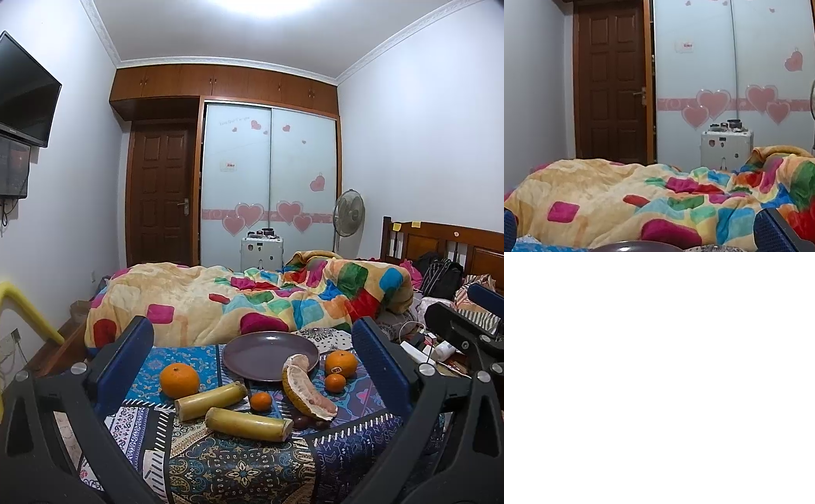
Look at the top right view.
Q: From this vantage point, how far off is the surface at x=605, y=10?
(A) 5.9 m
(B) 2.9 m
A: (B) 2.9 m
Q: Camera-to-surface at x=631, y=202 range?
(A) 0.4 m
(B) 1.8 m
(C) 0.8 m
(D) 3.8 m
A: (C) 0.8 m
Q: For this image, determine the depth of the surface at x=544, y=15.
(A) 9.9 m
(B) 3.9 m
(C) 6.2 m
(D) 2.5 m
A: (D) 2.5 m
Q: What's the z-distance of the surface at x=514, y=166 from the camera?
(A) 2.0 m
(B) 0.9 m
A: (A) 2.0 m
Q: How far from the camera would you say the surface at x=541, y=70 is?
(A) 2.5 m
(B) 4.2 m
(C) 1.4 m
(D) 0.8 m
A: (A) 2.5 m
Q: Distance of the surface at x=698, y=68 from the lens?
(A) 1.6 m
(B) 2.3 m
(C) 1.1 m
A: (B) 2.3 m
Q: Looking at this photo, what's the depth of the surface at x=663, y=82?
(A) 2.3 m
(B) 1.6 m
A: (A) 2.3 m
